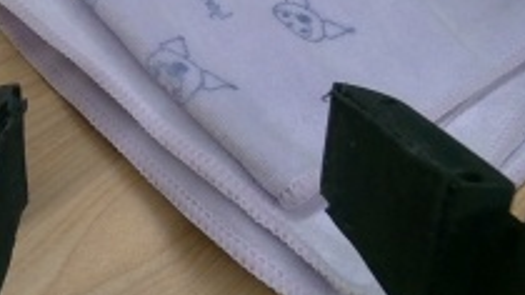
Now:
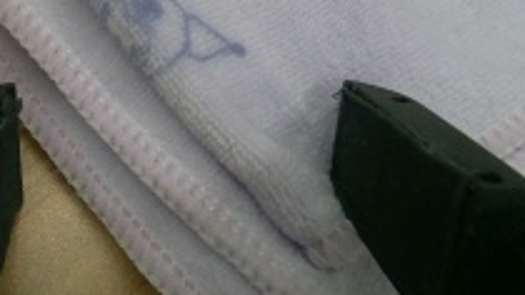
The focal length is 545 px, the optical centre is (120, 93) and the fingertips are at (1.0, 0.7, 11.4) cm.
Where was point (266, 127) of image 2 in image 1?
[251, 125]
